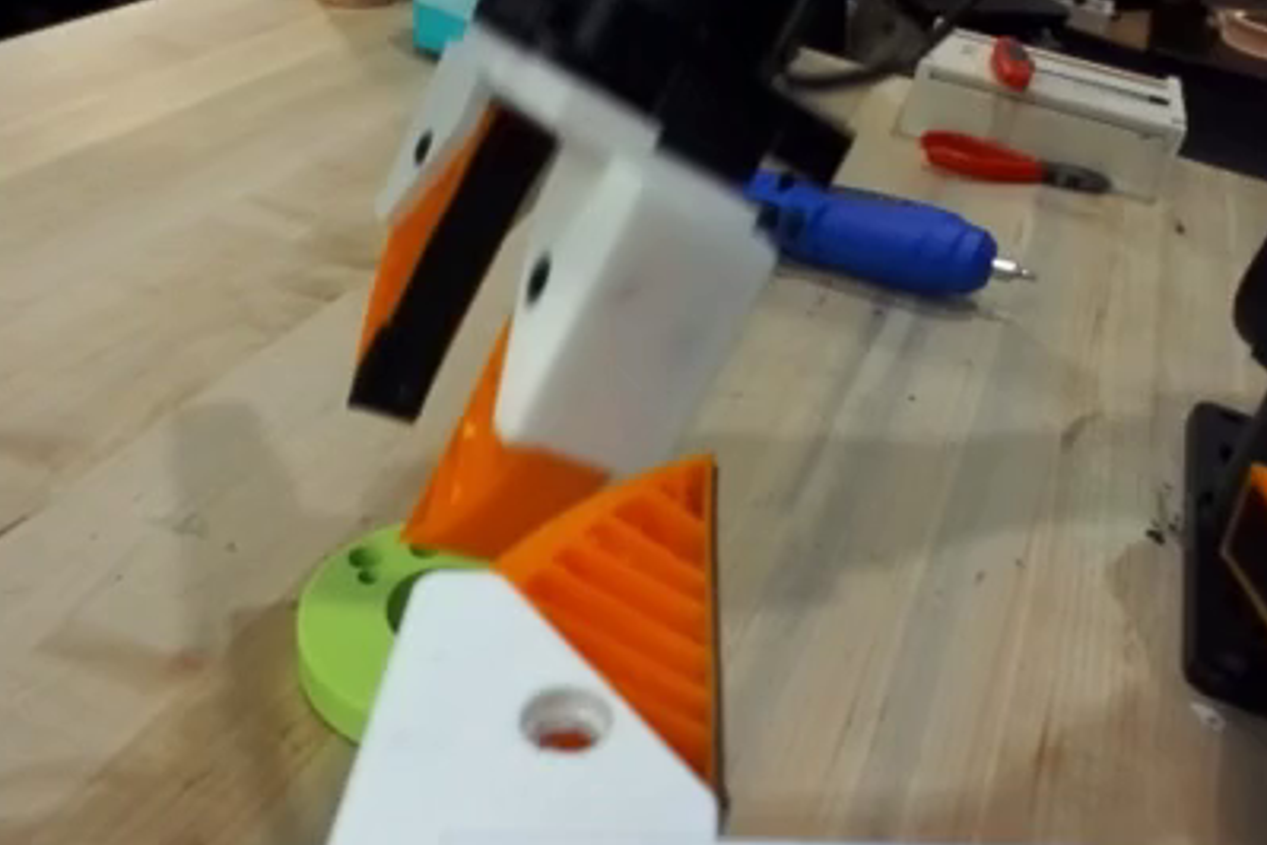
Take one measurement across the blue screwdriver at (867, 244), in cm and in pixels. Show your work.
Real size ≈ 4.2 cm
Edge pixels: (860, 277), (879, 196)
Apparent size = √((879 - 860)² + (277 - 196)²) = 83 px
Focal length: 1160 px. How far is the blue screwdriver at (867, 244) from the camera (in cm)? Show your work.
Distance from the camera = focal length × real size / apparent size = 1160 × 4.2 / 83 = 58.7 cm
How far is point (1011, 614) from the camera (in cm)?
42.2
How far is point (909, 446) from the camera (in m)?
0.496
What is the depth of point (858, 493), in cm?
46.4
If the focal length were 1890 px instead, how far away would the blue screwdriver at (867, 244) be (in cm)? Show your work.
Distance from the camera = focal length × real size / apparent size = 1890 × 4.2 / 83 = 95.6 cm
